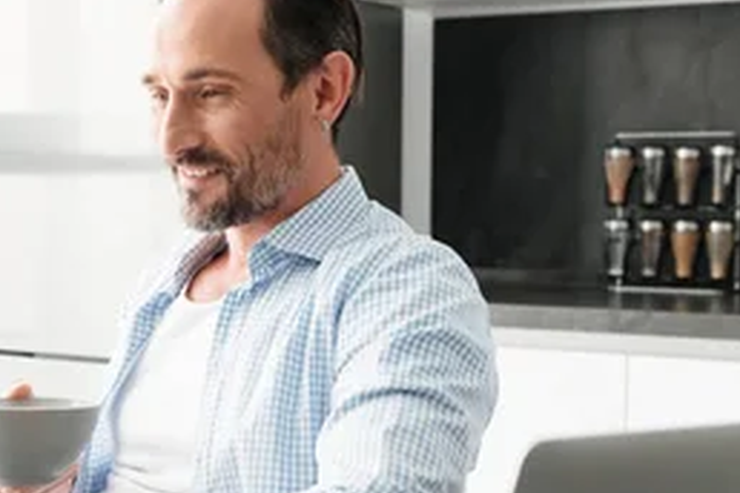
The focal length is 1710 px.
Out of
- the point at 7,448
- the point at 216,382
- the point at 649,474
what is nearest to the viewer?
the point at 649,474

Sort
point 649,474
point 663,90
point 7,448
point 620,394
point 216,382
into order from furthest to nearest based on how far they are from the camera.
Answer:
1. point 663,90
2. point 620,394
3. point 216,382
4. point 7,448
5. point 649,474

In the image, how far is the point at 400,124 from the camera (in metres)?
3.61

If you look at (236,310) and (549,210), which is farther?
(549,210)

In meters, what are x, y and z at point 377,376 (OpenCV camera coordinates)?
(0.01, 0.10, 1.34)

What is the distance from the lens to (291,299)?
1561 millimetres

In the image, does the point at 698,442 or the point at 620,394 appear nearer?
the point at 698,442

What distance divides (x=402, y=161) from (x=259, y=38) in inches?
74.8

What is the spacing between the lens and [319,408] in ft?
4.86

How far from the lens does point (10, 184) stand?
321 cm

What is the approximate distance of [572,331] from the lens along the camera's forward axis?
2821mm

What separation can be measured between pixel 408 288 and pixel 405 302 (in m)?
0.03

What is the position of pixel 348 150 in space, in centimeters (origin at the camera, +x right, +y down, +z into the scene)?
(-4, -19, 343)

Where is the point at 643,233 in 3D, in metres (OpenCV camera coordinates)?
(0.53, -0.02, 3.40)

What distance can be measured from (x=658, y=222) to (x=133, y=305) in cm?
183

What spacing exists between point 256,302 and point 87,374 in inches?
63.4

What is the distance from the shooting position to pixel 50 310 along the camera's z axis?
125 inches

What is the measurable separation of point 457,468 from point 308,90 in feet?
1.85

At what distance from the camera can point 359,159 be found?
3.47 metres

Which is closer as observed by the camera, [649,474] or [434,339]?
[649,474]

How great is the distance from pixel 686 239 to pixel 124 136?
3.57 feet

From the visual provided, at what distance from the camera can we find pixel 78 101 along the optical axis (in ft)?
10.3

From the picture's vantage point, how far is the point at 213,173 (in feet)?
5.52
